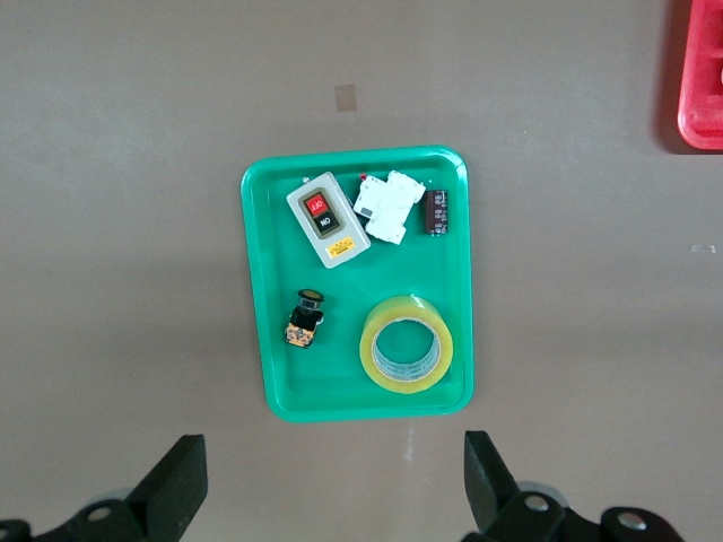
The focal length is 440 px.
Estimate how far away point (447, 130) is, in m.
0.516
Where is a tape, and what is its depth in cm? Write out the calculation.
Position in the image: (415, 377)
Edges: (406, 296), (406, 393)
Apparent size = 393 - 296 = 97 px
Actual size ≈ 11.7 cm
Distance = focal length * actual size / apparent size = 440 * 11.7 / 97 = 53.1 cm
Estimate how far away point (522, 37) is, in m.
0.494
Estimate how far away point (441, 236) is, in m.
0.538
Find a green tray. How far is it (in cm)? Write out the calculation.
Position in the image: (320, 383)
Edges: (352, 152), (369, 417)
Apparent size = sqrt((369 - 352)^2 + (417 - 152)^2) = 266 px
Actual size ≈ 33.0 cm
Distance = focal length * actual size / apparent size = 440 * 33.0 / 266 = 54.6 cm
